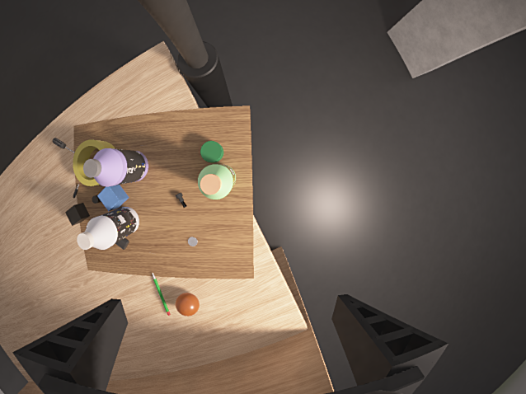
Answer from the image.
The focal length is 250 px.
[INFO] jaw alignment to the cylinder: left: 3 cm / up: 3 cm
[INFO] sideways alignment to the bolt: left: 10 cm
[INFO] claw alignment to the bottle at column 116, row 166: left: 19 cm / up: 1 cm
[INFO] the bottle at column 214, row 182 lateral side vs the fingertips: left
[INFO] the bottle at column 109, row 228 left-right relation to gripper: left
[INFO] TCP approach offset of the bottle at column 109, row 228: 32 cm
